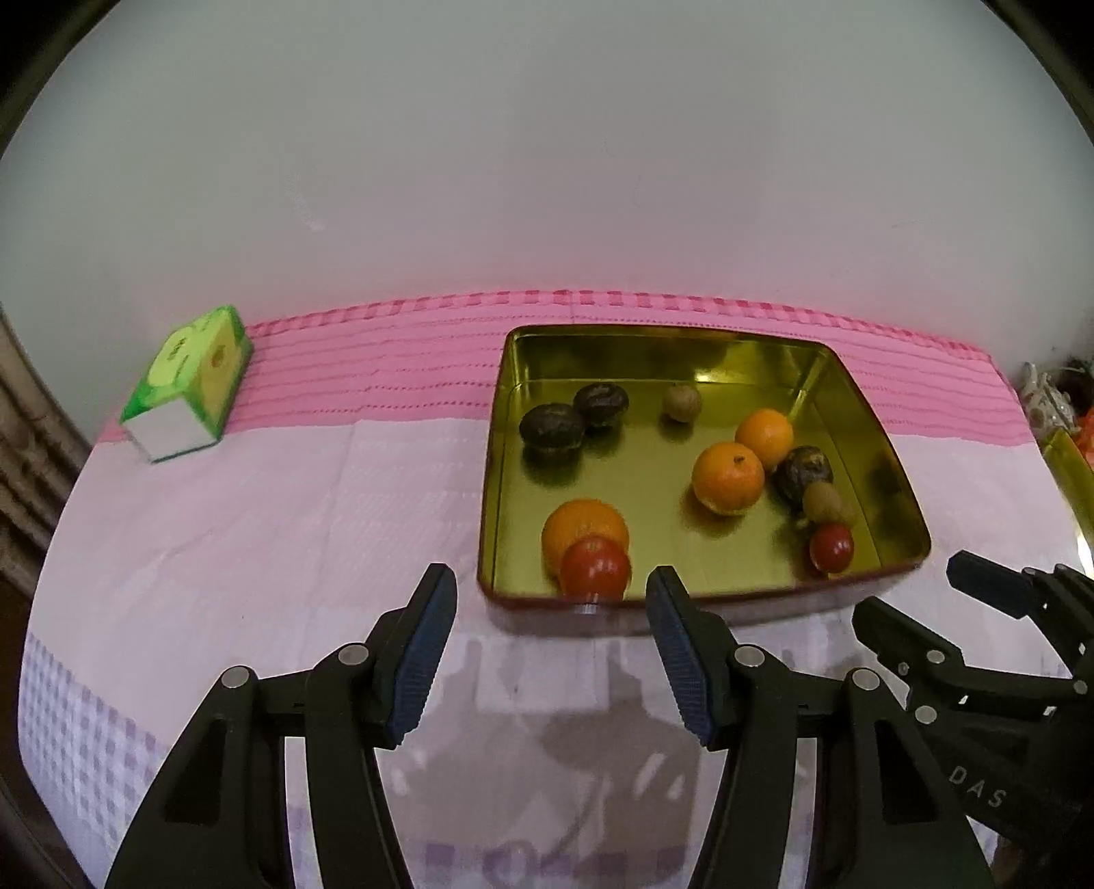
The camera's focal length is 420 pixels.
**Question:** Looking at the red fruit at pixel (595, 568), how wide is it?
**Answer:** Around 2.8cm, I'd say.

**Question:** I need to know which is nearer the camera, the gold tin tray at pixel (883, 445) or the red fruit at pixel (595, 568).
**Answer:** The red fruit, by the look of it.

